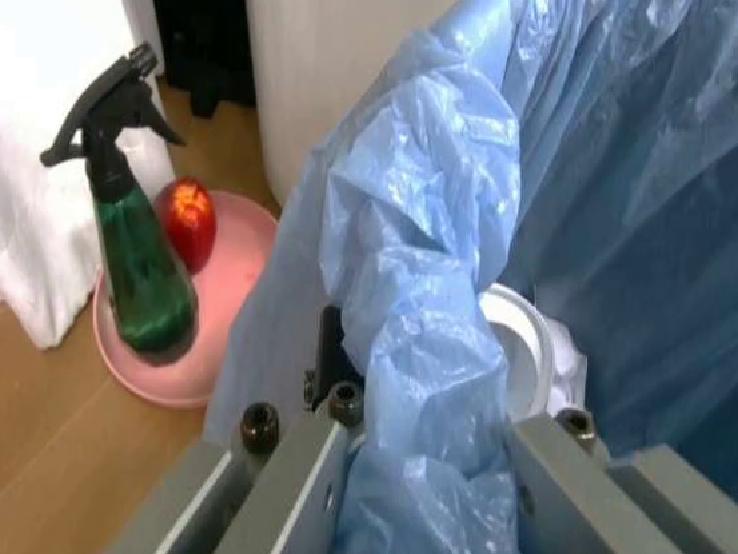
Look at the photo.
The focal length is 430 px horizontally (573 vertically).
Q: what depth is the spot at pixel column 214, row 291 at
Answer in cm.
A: 47.2 centimeters from the camera.
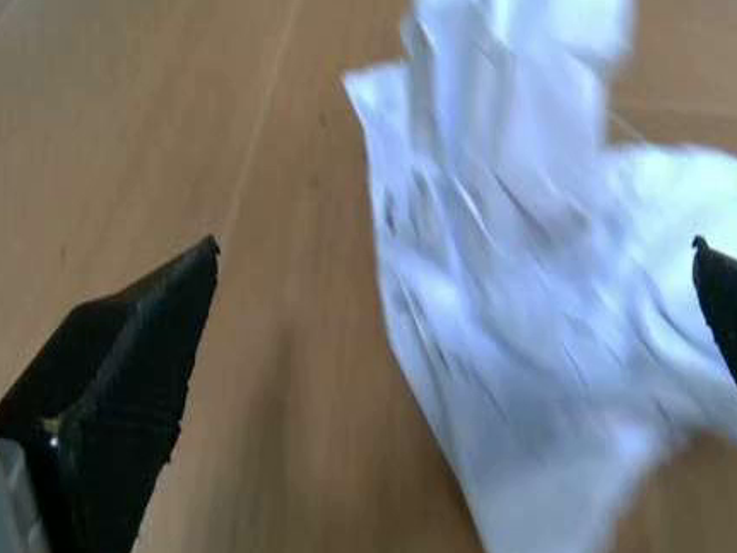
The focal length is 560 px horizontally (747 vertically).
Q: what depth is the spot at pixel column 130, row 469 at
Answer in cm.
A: 8.5 centimeters from the camera.
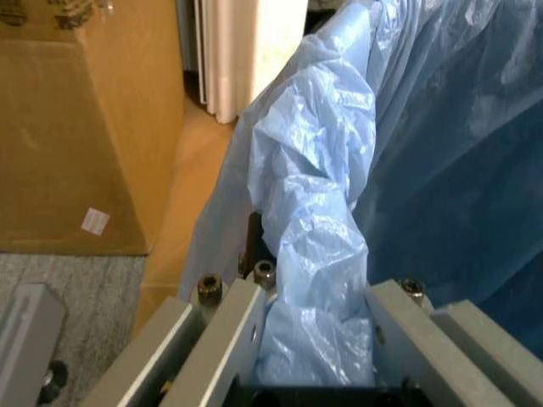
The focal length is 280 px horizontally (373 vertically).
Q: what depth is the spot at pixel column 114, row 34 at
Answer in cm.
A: 31.1 centimeters from the camera.
